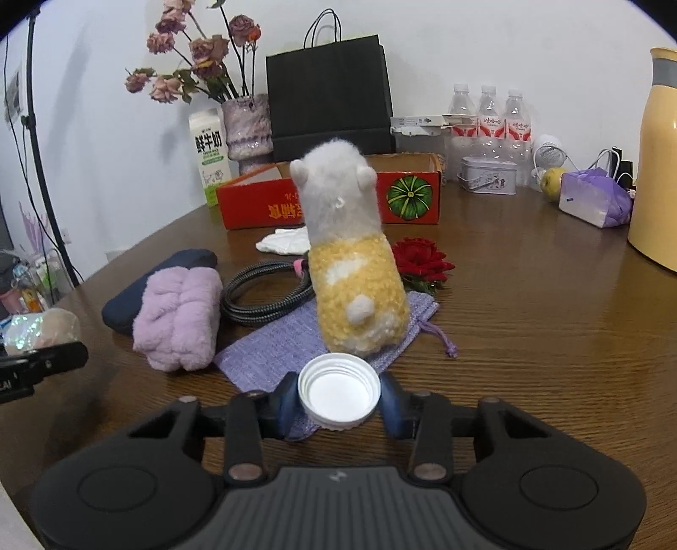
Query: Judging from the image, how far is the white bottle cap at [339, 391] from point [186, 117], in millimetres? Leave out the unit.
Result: 928
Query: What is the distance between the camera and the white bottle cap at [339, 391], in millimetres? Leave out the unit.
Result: 140
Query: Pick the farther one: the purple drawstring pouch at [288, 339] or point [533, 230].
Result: point [533, 230]
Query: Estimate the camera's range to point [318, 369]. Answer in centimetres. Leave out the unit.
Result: 14.4
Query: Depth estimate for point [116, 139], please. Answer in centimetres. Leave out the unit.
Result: 79.1
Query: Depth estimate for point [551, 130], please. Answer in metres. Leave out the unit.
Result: 0.511
